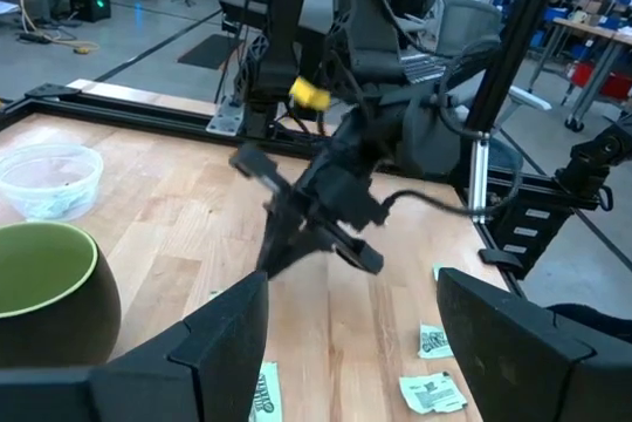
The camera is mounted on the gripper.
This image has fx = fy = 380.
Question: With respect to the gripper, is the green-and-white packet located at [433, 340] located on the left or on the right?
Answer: right

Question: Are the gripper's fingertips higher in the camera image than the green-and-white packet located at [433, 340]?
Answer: yes

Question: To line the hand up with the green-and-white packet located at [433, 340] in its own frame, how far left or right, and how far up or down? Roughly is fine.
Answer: right: 11 cm, then down: 19 cm

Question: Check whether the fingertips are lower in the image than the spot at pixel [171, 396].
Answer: no

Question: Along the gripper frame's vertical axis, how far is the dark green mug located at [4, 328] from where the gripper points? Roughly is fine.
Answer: down: 7 cm

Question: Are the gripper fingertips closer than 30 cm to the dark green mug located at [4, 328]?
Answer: yes

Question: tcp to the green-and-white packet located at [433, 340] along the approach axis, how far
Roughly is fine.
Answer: 21 cm

